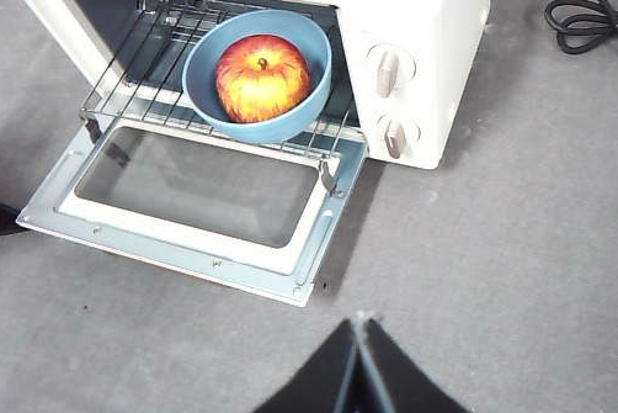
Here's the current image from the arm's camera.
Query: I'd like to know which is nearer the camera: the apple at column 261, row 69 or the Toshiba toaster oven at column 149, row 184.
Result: apple
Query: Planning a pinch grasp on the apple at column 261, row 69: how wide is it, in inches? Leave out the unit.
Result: 2.8
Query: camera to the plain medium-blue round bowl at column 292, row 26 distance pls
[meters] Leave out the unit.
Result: 0.448
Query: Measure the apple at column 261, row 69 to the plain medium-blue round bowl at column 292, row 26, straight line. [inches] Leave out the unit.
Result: 2.2
